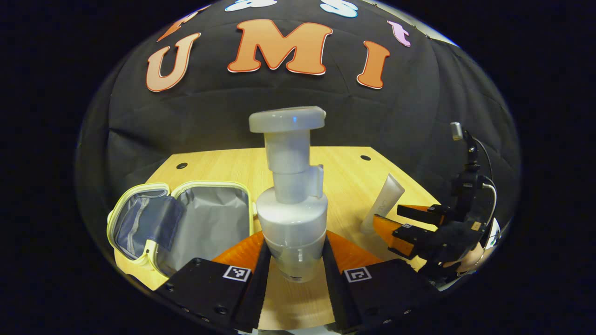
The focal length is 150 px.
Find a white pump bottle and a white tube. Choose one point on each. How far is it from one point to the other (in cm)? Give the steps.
White pump bottle: pixel (292, 203), depth ~ 9.0 cm
White tube: pixel (392, 191), depth ~ 23.8 cm
Difference in the image plane ~ 18.3 cm
Depth difference = 23.8 - 9.0 = 14.8 cm
Total distance = sqrt(difference in the image plane**2 + depth difference**2) = sqrt(18.3**2 + 14.8**2) = 23.5 cm
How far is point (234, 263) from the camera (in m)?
0.075
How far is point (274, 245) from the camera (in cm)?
9.7
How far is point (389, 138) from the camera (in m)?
0.765
